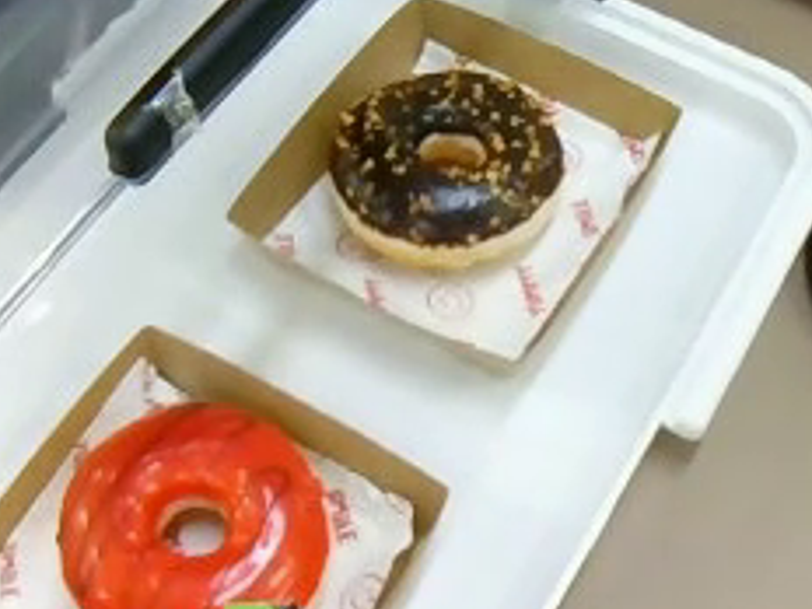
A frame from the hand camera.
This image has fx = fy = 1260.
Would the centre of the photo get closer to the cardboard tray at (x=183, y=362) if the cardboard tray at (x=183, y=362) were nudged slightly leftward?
No.
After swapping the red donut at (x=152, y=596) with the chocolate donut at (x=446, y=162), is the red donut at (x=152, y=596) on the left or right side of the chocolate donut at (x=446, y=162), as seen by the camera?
Right.
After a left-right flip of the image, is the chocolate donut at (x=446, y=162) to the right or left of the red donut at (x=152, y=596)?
Left.
